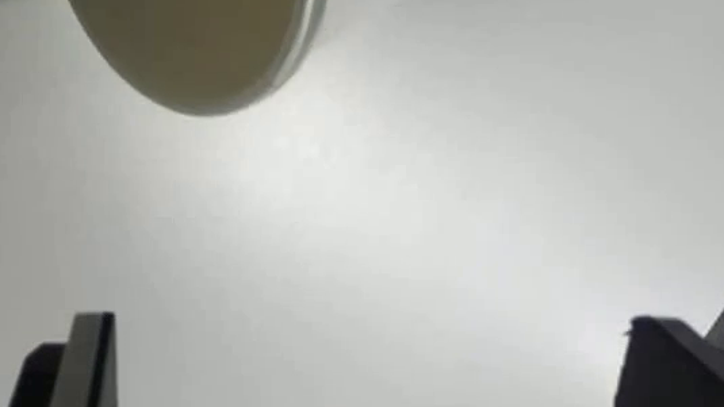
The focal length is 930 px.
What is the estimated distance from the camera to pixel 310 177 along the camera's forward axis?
308 mm

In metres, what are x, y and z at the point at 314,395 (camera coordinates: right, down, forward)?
(-0.019, 0.076, 0.366)

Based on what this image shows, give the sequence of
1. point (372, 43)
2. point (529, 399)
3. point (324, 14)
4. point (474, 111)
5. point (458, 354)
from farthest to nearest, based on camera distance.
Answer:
point (529, 399), point (458, 354), point (474, 111), point (372, 43), point (324, 14)

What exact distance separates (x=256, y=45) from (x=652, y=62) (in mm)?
305

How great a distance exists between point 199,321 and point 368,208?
76mm

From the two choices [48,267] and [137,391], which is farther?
[137,391]

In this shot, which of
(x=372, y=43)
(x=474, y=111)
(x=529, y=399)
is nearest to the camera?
(x=372, y=43)

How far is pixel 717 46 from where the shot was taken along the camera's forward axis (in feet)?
1.553

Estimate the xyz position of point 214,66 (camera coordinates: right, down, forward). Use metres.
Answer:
(-0.028, -0.026, 0.176)

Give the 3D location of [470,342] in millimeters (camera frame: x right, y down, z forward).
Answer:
(47, 64, 436)

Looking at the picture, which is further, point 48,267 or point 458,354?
point 458,354

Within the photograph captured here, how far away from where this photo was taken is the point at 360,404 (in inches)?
15.50

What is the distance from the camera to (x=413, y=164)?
34.6 cm

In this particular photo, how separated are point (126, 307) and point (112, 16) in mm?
114

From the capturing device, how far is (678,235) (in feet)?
1.785

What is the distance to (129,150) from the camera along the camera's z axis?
24.8 cm

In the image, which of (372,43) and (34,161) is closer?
(34,161)

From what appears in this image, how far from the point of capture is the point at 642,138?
18.12 inches

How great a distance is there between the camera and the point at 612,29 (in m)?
0.401

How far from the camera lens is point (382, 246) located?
35.4 cm

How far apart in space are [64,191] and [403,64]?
0.129 metres

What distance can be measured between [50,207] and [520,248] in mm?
244

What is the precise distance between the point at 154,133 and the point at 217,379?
10.4 cm
